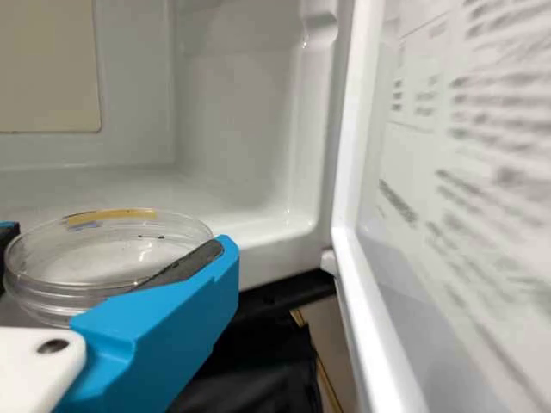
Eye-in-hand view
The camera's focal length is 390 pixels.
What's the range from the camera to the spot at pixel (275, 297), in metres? roughly 0.246 m
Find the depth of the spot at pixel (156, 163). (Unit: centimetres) roughly 41.8 cm
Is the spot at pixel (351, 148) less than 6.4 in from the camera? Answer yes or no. no
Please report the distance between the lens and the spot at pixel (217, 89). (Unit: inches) roughly 13.3 in
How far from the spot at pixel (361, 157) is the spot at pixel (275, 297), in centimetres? roughly 10.1 cm
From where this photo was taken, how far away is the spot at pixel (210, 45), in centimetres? roughly 33.8 cm
